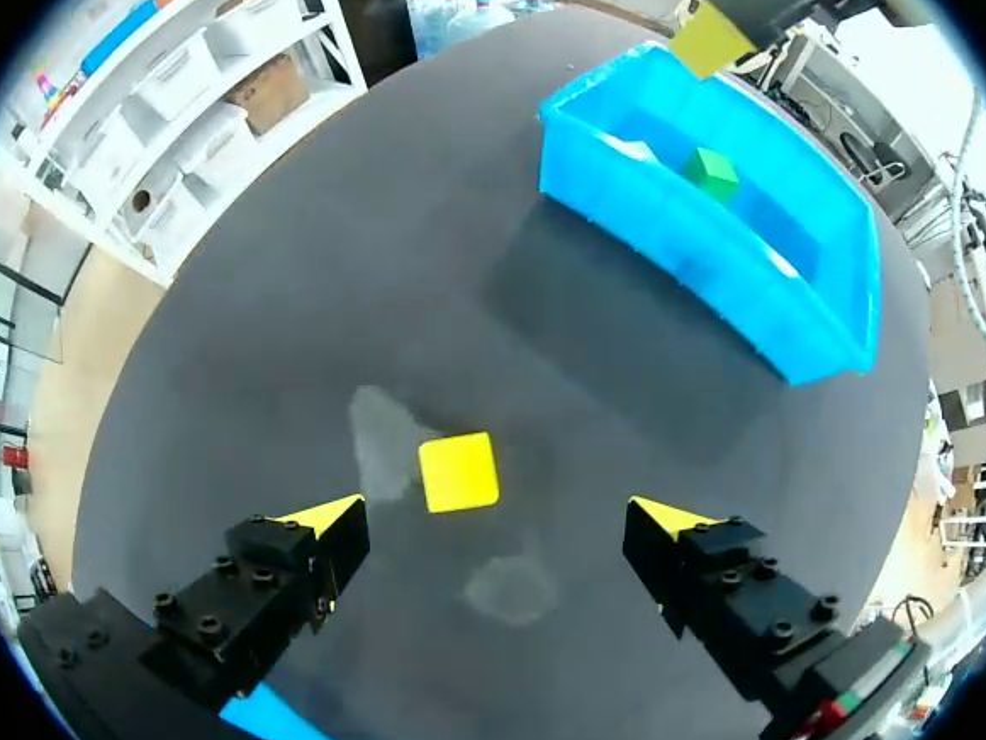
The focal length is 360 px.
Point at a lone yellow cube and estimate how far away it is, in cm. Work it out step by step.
Position in the image: (457, 472)
Edge pixels: (421, 479), (496, 467)
Span in pixels = √((496 − 421)² + (479 − 467)²) = 76 px
Physical span ≈ 3.4 cm
Distance = focal length × physical span ÷ span in pixels = 360 × 3.4 ÷ 76 = 16.1 cm
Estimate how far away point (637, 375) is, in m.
0.188
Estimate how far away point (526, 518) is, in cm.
17.2
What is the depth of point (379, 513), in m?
0.174
